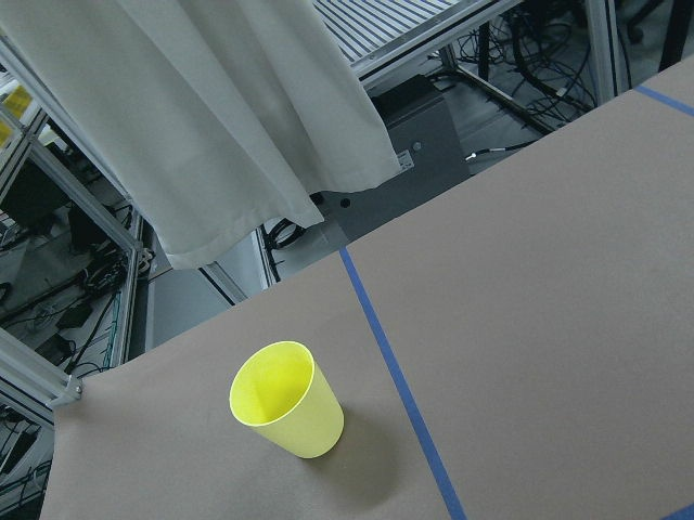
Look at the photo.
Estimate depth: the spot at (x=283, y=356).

Approx. 44.0 cm

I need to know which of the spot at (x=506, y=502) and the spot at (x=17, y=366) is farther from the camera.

The spot at (x=17, y=366)

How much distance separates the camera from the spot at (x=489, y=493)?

Approx. 36.3 cm

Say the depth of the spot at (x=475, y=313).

Approx. 47.4 cm

